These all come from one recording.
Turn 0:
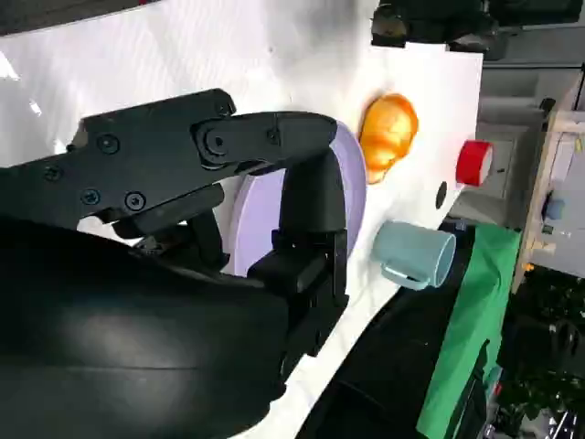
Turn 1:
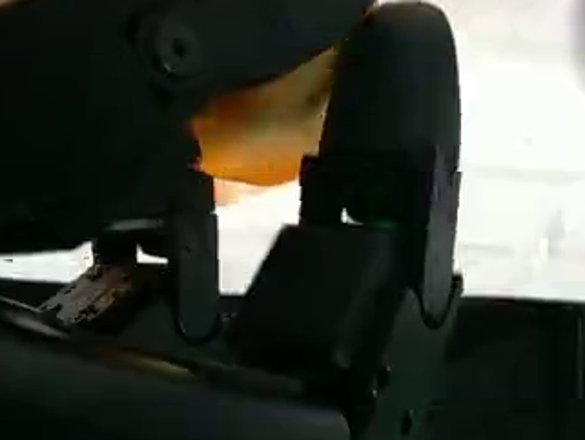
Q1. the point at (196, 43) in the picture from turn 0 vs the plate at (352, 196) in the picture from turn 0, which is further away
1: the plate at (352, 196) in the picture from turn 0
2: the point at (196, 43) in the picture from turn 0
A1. 1

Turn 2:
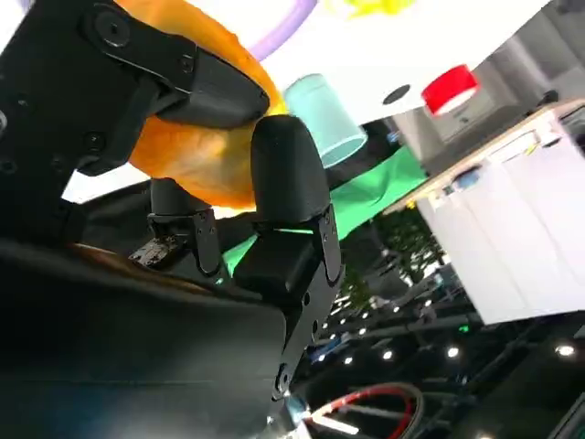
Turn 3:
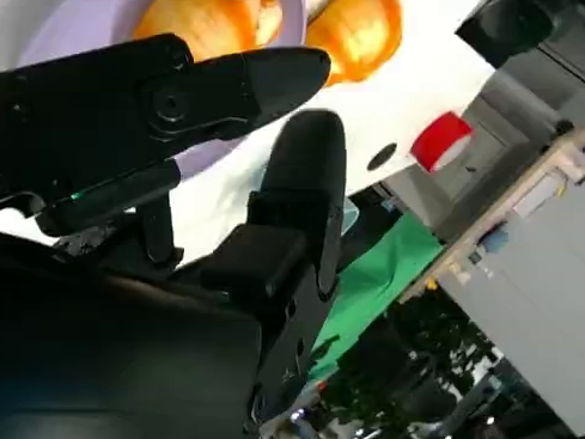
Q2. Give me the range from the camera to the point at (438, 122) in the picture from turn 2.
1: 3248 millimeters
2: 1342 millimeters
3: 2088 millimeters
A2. 3

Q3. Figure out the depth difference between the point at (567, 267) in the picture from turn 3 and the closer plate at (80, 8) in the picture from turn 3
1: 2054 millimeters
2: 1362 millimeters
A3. 1

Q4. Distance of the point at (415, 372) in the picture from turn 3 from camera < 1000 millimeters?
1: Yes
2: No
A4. 2

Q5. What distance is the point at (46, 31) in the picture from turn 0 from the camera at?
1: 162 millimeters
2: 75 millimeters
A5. 1

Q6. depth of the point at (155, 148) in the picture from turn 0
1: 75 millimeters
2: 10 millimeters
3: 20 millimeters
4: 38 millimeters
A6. 1

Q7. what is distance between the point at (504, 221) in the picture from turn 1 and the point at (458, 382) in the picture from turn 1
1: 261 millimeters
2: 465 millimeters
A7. 2

